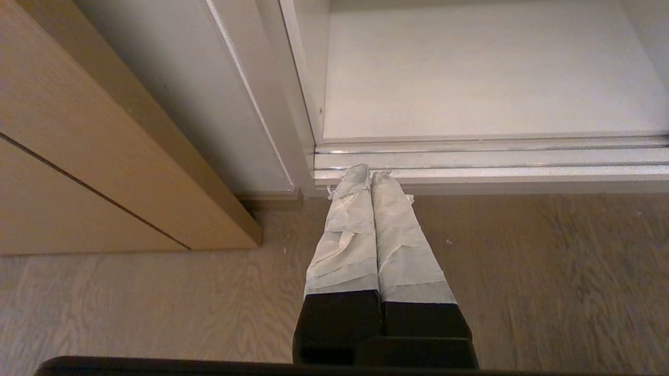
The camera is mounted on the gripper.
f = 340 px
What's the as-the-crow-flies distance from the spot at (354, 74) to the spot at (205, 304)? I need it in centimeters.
65.1 centimeters
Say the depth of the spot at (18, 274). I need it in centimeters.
78.8 centimeters
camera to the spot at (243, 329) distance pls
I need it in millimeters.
695 millimeters
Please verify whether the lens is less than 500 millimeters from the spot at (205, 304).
no
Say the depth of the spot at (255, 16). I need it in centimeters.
36.9 centimeters
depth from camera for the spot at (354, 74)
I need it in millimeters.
874 millimeters
